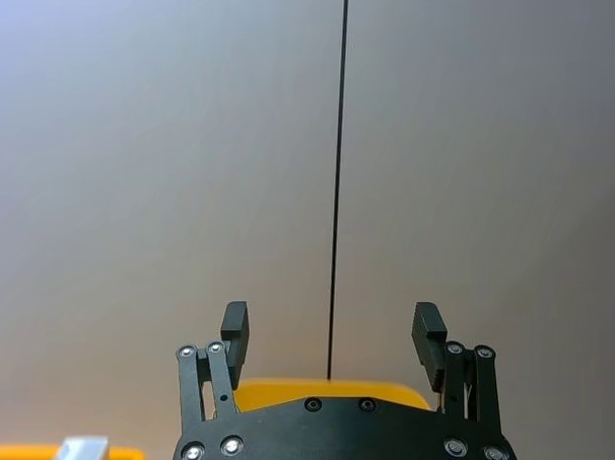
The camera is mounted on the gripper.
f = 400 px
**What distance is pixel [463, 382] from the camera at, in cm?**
13.5

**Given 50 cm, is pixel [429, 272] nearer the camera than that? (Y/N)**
Y.

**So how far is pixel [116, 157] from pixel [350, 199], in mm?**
238

